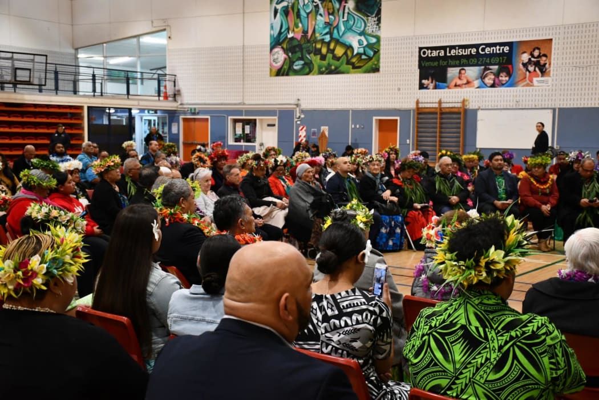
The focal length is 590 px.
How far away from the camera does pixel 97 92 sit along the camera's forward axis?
20.1 metres

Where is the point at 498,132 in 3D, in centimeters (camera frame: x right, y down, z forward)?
(495, -167, 1468)

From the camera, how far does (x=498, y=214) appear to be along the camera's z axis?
8.46 feet

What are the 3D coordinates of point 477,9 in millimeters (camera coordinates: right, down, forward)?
(4435, -4748, 14727)

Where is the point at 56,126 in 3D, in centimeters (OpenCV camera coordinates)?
(-706, -215, 1716)

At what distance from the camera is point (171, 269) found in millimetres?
3771

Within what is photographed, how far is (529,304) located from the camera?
2.97 metres

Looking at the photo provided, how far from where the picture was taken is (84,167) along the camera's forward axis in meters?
10.8

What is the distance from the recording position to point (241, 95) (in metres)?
18.5

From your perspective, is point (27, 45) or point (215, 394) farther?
point (27, 45)

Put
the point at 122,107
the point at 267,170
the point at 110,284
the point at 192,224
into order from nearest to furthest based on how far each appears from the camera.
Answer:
the point at 110,284, the point at 192,224, the point at 267,170, the point at 122,107

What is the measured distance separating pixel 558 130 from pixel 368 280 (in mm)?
12224

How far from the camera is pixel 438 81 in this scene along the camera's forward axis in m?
15.3

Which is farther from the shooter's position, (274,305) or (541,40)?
(541,40)

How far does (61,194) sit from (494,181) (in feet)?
19.6

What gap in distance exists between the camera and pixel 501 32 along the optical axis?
14422 mm

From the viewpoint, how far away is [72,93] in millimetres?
20312

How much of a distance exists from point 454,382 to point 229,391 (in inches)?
41.1

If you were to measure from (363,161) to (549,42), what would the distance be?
7673 millimetres

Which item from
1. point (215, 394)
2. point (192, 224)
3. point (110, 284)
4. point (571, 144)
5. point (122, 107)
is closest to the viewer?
point (215, 394)

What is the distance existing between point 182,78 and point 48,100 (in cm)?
441

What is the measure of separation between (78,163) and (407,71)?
34.3 ft

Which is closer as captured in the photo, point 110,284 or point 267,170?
point 110,284
